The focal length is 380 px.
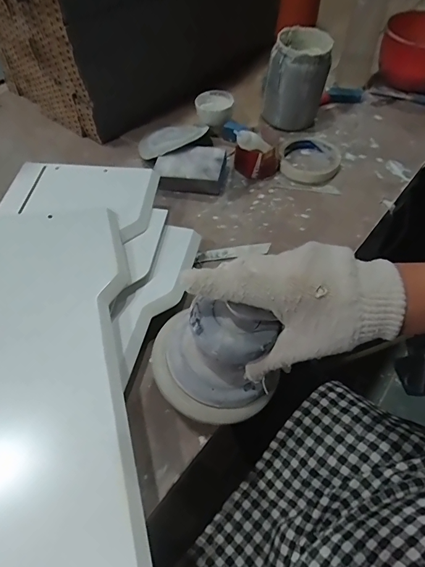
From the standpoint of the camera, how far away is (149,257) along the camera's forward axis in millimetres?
427

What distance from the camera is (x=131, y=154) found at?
61.1cm

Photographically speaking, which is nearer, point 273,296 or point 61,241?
point 273,296

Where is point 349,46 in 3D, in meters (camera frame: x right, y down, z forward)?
(0.254, -0.439, 0.699)

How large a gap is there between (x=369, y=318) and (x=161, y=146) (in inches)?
17.34

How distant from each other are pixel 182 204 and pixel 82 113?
0.229 m

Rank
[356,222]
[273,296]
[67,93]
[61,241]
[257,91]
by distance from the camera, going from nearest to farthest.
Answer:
[273,296] < [61,241] < [356,222] < [67,93] < [257,91]

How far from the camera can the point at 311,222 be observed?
0.519m

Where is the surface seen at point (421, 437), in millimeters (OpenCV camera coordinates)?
(226, 166, 407)

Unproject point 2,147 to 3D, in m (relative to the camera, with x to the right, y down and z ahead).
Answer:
(-0.347, -0.224, 0.623)

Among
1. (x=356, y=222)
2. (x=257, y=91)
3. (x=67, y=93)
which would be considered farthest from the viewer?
(x=257, y=91)

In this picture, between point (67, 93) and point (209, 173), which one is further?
point (67, 93)

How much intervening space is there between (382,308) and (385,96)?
61.2 cm

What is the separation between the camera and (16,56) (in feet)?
2.084

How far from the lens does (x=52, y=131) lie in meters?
0.640

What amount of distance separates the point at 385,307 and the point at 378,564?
203mm

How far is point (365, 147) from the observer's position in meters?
0.629

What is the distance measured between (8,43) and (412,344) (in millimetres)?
742

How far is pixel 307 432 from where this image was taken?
429 mm

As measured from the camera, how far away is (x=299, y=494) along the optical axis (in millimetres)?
419

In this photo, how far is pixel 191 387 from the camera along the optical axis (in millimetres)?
313

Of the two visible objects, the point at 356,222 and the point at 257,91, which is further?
the point at 257,91

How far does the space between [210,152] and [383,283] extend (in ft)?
1.203
